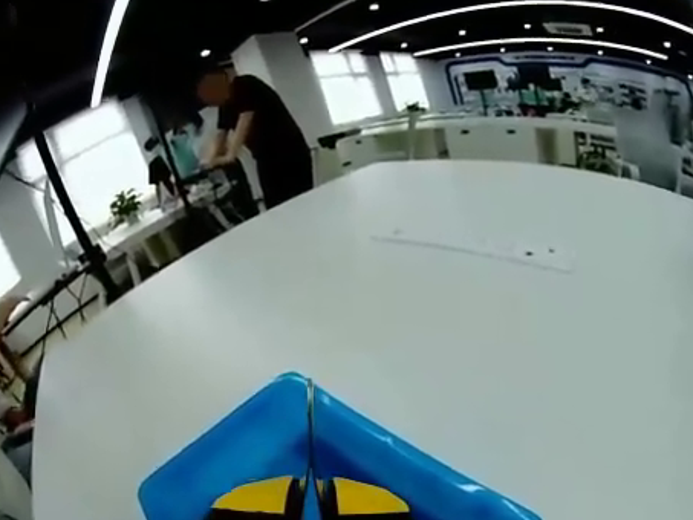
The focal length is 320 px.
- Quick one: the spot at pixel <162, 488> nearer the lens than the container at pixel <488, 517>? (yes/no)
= no
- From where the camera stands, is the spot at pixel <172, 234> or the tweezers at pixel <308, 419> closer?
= tweezers at pixel <308, 419>
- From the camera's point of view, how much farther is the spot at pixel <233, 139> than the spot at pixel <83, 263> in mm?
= 1007
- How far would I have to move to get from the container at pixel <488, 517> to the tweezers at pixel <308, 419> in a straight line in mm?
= 125
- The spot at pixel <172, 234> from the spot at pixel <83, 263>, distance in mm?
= 2200
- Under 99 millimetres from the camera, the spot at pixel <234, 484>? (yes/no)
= no
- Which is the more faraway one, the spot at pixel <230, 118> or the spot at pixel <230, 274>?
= spot at pixel <230, 118>
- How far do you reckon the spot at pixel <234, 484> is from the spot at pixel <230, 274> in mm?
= 394
